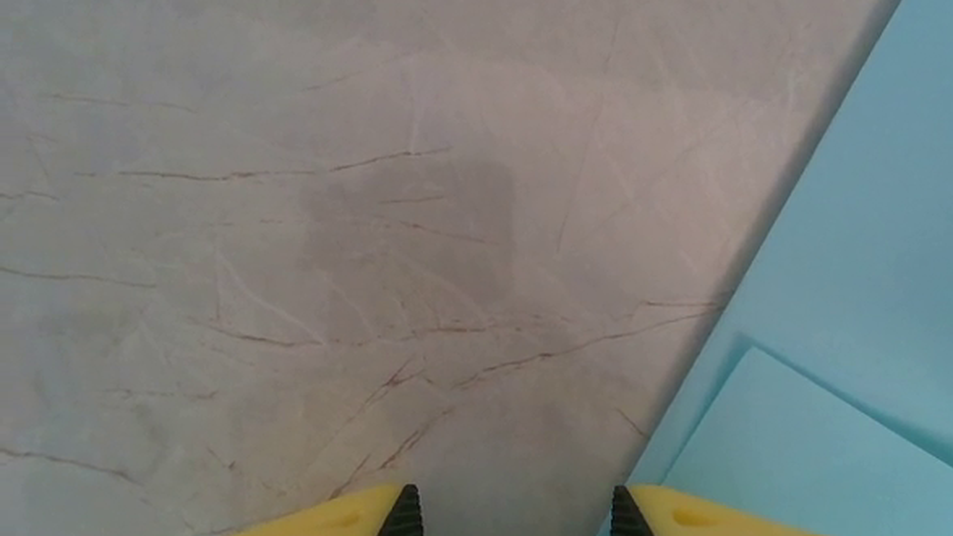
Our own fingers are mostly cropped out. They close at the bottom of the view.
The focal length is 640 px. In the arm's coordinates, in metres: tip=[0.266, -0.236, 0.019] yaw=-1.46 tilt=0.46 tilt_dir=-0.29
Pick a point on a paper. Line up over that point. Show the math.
Paper: pixel (908, 211)
Spot straight below the gripper: (509, 507)
Error right in the picture: about 0.065 m
Error up in the picture: about 0.045 m
Picture right, in the arm's axes = (cos(yaw), sin(yaw)) = (cos(-1.46), sin(-1.46)) = (0.111, -0.994)
Picture up, in the arm's axes = (-sin(yaw), cos(yaw)) = (0.994, 0.111)
Move = error right * picture right + error up * picture up = 0.065 * (0.111, -0.994) + 0.045 * (0.994, 0.111) = (0.052, -0.060) m
Target = tip + move = (0.266, -0.236) + (0.052, -0.060) = (0.318, -0.296) m
Distance to move = sqrt(0.052^2 + (-0.060)^2) = 0.079 m
Lined up before the move (within 0.02 m)? 0.079 >= 0.02, so no
